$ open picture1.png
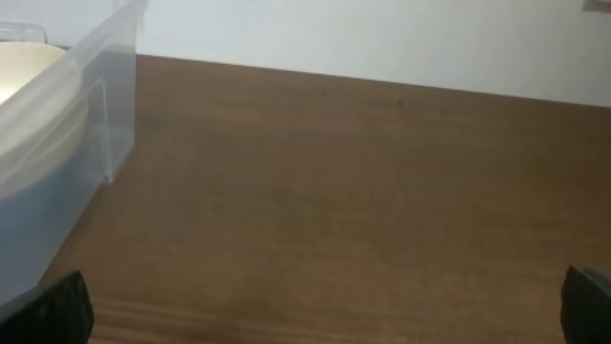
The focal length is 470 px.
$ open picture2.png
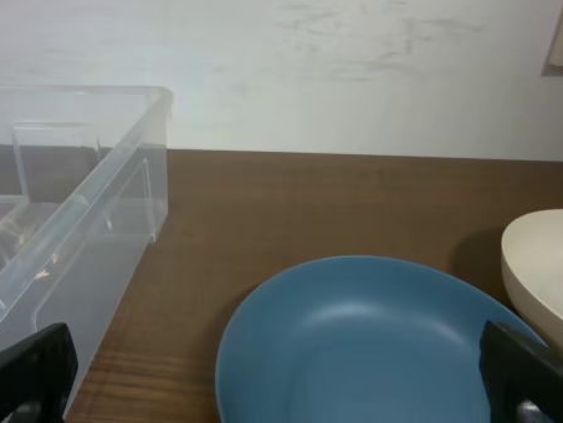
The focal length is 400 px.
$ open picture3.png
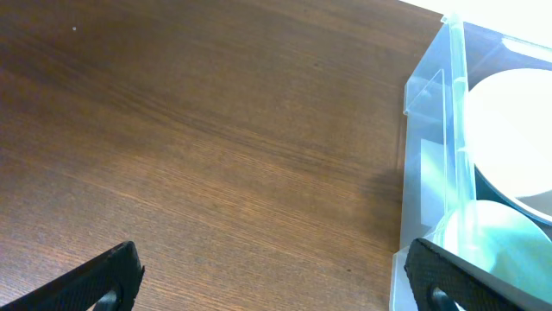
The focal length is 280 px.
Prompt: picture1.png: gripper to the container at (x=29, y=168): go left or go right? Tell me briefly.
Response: Left, I think.

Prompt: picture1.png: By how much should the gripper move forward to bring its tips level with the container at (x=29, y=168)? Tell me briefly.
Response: About 15.3 cm along the axis.

